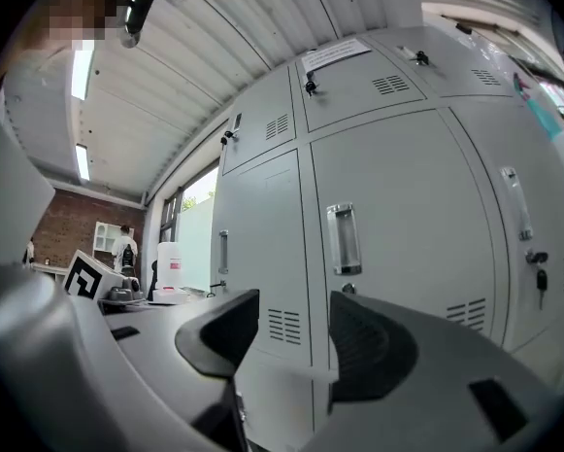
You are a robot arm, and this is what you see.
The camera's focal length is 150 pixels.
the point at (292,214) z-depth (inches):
10.5
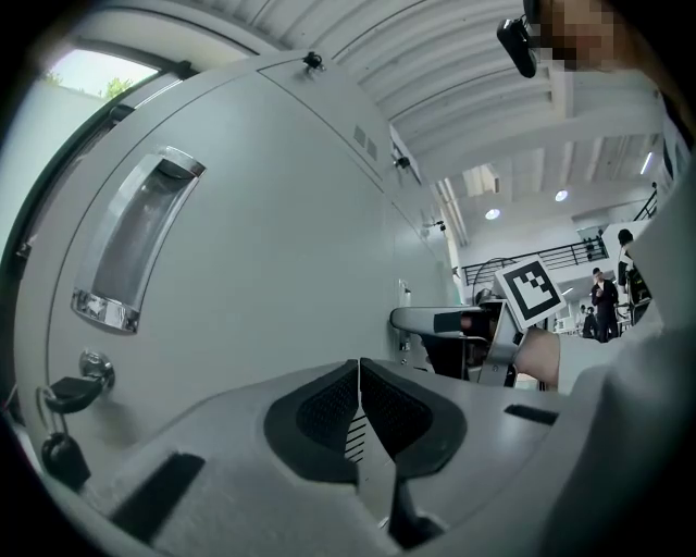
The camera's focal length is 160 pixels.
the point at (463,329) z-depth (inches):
6.0
